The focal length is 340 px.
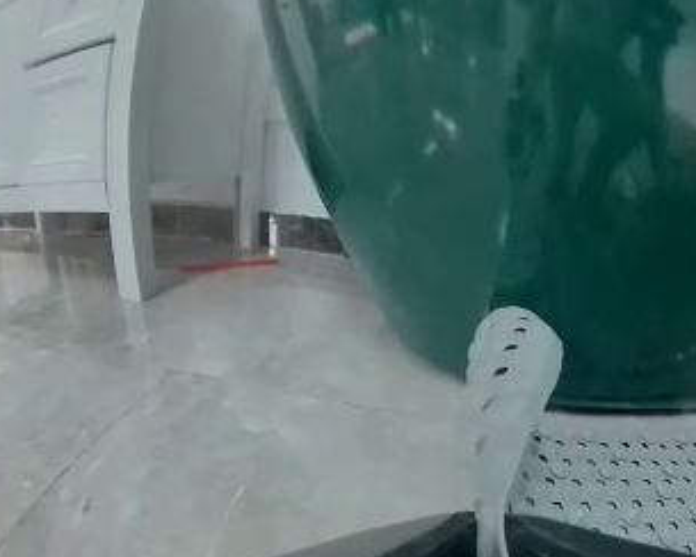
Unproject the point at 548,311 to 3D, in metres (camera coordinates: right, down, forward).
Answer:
(0.186, 0.027, 0.288)

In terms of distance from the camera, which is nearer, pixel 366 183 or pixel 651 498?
pixel 651 498

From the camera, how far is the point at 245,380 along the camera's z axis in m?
0.401

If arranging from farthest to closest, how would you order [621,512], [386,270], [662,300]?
1. [386,270]
2. [662,300]
3. [621,512]

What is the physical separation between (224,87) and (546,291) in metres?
0.821

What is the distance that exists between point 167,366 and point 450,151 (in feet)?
1.298

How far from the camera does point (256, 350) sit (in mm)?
465

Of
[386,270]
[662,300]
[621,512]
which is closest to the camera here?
[621,512]

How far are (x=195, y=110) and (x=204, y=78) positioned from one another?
0.072 meters

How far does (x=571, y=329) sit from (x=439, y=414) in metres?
0.164

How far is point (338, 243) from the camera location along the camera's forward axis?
3.060 ft

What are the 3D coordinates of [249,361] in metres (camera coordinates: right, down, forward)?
(-0.123, 0.098, 0.437)

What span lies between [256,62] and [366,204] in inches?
26.96

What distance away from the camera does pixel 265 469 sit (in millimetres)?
275

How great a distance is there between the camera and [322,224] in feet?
3.077

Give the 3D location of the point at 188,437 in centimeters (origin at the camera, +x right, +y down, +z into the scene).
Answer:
(-15.6, 13.7, 31.3)

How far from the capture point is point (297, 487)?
254 mm

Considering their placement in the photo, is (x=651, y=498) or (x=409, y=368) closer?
(x=651, y=498)

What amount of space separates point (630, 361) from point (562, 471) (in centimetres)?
15.0

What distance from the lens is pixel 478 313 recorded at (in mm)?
330

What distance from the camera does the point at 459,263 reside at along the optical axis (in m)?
0.322

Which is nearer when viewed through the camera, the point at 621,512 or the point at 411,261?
the point at 621,512

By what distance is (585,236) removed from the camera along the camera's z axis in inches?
9.73
